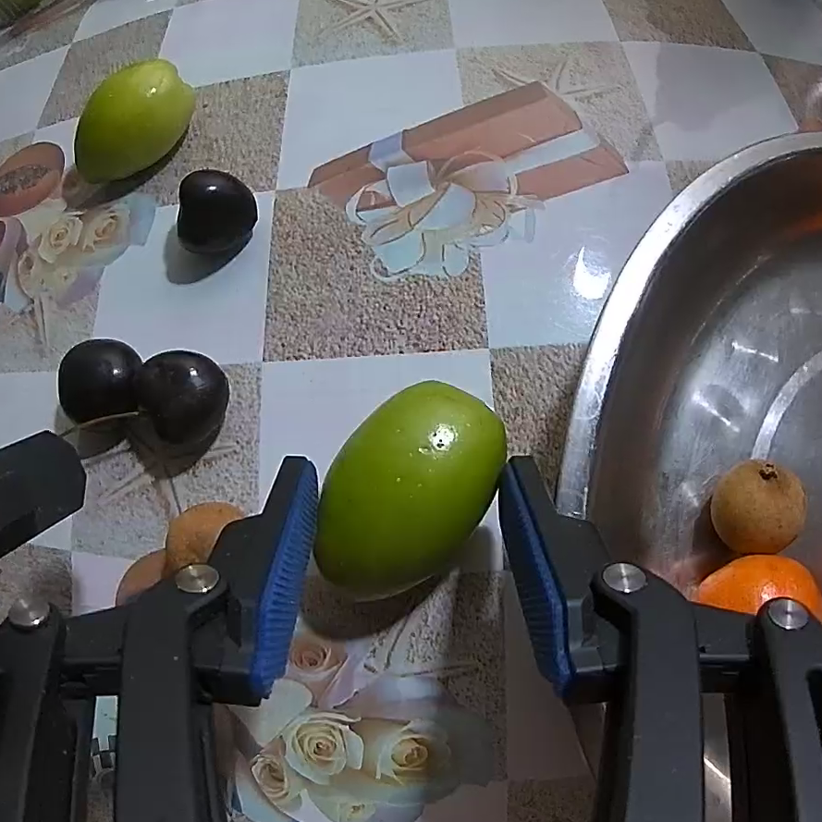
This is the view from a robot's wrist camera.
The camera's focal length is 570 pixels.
Would denying that the small brown fruit at (757, 506) is to the right of the large green fruit at (410, 485) be a mistake?
Answer:
yes
Shove the large green fruit at (410, 485) away from the small brown fruit at (757, 506): does it go right or left in this picture?
Answer:
left
